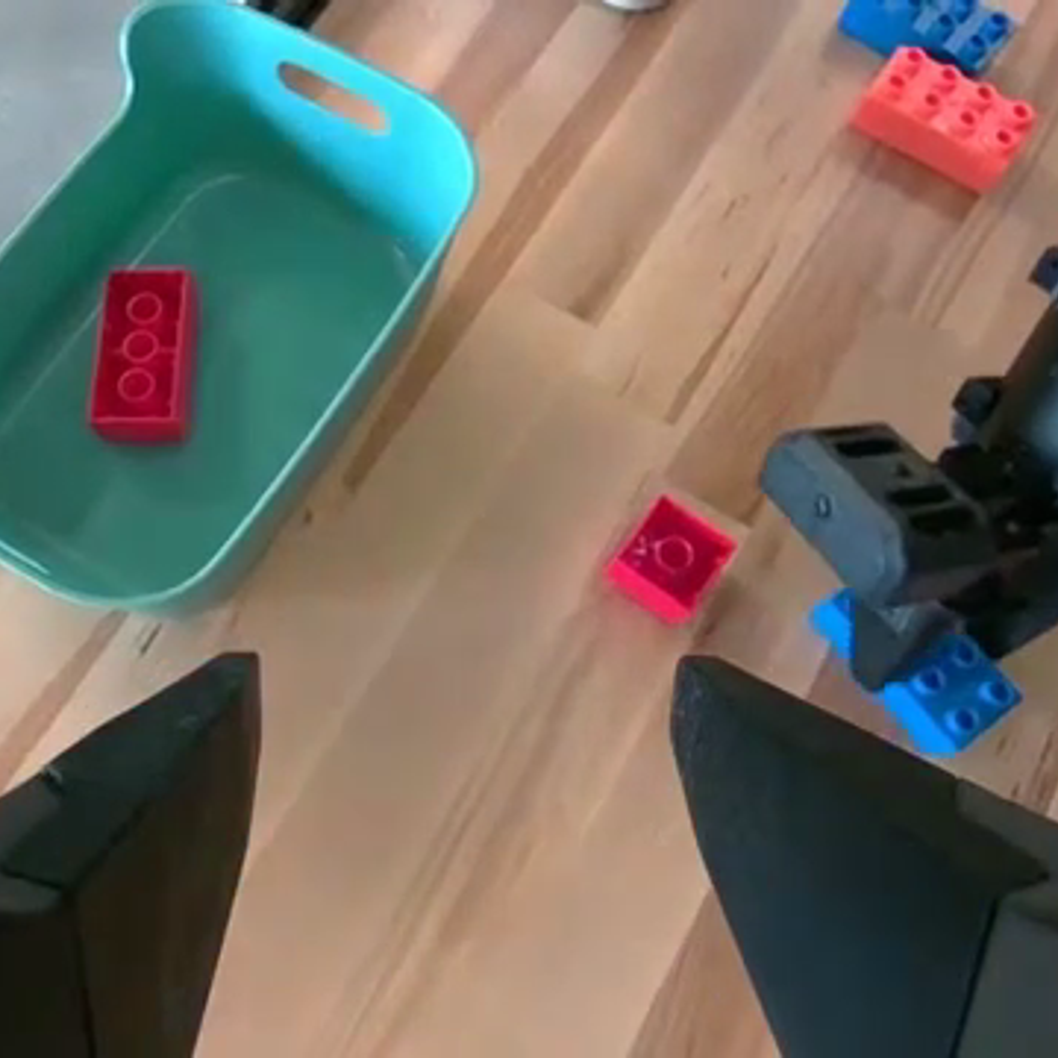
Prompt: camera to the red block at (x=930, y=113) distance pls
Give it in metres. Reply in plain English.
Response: The distance from the camera to the red block at (x=930, y=113) is 0.385 metres.

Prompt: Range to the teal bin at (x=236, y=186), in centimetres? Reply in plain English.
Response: The range from the camera to the teal bin at (x=236, y=186) is 39.3 centimetres.

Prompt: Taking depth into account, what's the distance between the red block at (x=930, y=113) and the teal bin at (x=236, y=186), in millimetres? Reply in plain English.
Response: A straight line from the red block at (x=930, y=113) to the teal bin at (x=236, y=186) would be 286 millimetres long.

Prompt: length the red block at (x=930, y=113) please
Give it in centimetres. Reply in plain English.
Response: The actual length of the red block at (x=930, y=113) is close to 6.3 centimetres.

